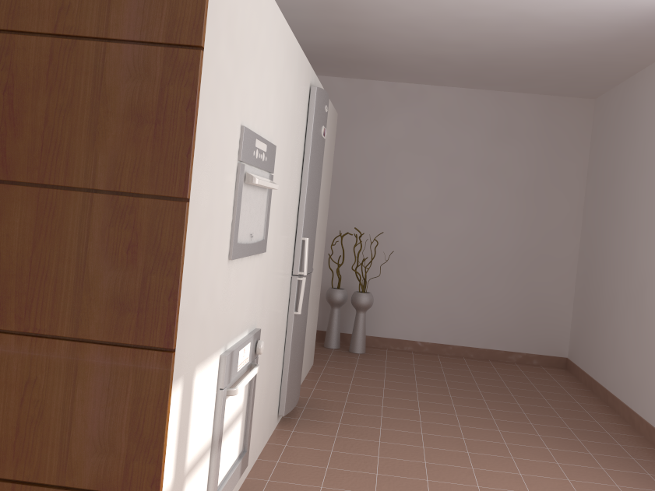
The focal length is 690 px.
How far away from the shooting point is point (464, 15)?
4189 millimetres

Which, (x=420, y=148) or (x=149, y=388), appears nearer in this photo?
(x=149, y=388)

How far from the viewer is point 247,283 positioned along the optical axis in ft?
8.82

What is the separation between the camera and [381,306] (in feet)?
21.3

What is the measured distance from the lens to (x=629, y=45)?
4.44 meters

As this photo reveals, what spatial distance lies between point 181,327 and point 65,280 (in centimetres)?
33

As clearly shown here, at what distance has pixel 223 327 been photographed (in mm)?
2370

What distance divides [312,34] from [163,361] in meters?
3.69

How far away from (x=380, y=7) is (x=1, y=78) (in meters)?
2.82

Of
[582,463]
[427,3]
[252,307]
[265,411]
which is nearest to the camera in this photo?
[252,307]

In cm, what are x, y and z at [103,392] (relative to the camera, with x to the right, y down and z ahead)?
(-60, 39, 187)

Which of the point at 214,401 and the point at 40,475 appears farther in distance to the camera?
the point at 214,401

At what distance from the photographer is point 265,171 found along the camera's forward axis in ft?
9.26

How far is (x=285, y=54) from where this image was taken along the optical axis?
2.98 m

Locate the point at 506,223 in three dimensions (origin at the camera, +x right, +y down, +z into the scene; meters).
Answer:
(1.66, -0.20, 6.36)

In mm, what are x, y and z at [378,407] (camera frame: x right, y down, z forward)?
(326, 1038, 4443)

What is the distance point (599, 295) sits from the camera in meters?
5.56

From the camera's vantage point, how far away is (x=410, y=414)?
4.35 meters

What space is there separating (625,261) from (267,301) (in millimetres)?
3063

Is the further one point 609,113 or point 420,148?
point 420,148

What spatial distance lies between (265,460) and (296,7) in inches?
109

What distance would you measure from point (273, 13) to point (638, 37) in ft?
8.90

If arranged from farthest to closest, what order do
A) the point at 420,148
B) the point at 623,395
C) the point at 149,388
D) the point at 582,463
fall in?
the point at 420,148 → the point at 623,395 → the point at 582,463 → the point at 149,388
